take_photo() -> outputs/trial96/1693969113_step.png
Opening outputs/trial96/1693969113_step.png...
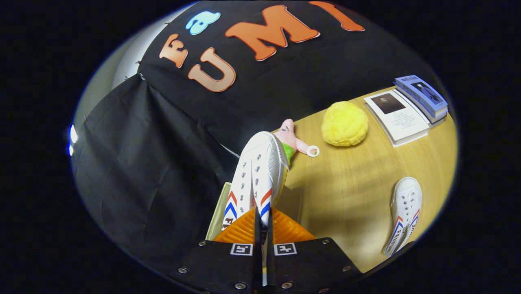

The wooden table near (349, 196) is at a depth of 28.0 cm.
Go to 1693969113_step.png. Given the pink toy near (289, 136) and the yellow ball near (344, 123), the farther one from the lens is the pink toy.
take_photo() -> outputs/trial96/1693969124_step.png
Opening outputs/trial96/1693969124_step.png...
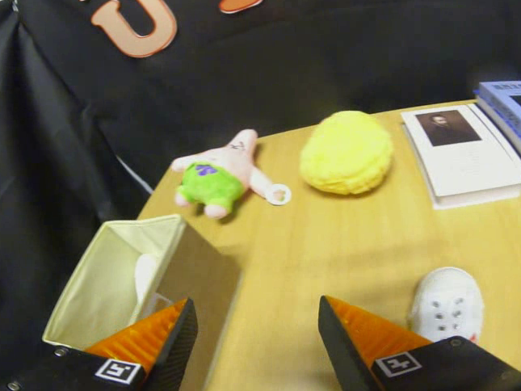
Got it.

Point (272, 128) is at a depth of 80.4 cm.
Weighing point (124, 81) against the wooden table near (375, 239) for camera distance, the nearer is the wooden table near (375, 239).
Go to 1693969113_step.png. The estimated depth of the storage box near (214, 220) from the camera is 34.7 cm.
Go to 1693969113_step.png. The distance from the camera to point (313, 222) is 29.7 cm.
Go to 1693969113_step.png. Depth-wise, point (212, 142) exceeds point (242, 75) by 39.9 cm.
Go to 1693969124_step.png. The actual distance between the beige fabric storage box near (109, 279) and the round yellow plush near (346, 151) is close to 46.3 cm.
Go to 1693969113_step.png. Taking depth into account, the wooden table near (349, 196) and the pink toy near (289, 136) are 32.1 cm apart.
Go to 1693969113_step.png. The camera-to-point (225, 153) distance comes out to 107.5 cm.
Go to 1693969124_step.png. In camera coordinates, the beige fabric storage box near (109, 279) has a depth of 39.0 cm.
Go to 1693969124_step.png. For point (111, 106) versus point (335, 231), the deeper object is point (111, 106).
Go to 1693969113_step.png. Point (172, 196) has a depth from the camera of 68.9 cm.
